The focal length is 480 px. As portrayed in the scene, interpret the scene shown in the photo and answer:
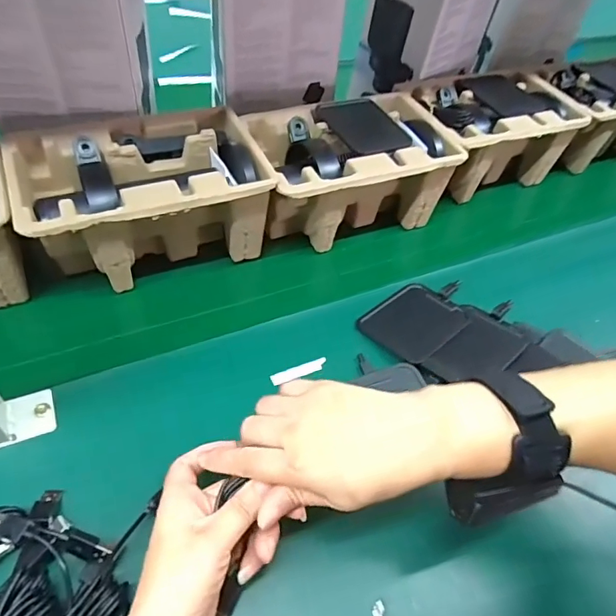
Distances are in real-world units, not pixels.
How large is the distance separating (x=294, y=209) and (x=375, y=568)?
13.31 inches

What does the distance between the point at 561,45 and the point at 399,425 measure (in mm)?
760

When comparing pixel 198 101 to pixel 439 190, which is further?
pixel 198 101

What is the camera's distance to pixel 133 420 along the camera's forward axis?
439 mm

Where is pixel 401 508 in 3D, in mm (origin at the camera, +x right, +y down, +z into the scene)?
(71, 152, 364)

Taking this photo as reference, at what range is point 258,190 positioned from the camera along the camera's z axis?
1.488 ft

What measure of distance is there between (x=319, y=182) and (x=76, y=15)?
262 mm

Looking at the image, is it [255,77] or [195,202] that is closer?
[195,202]

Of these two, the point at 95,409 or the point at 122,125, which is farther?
the point at 122,125

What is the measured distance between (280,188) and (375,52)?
13.90 inches

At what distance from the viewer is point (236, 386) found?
46.8cm

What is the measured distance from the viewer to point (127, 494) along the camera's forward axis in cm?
42.8

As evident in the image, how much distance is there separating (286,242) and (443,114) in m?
0.251

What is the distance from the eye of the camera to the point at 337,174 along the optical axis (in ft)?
1.695

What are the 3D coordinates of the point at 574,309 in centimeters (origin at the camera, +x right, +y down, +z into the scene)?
(49.8, 0.2, 89.7)

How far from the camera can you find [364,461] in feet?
0.902

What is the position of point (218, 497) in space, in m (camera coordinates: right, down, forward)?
(-0.058, 0.124, 0.314)

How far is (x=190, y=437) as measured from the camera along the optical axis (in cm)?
45.6

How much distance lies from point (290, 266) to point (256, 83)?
23.9 cm

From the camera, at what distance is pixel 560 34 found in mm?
742

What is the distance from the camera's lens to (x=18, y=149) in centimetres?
44.7

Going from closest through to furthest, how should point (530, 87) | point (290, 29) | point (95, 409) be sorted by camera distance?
point (95, 409) → point (290, 29) → point (530, 87)

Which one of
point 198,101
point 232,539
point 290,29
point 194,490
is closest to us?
point 232,539
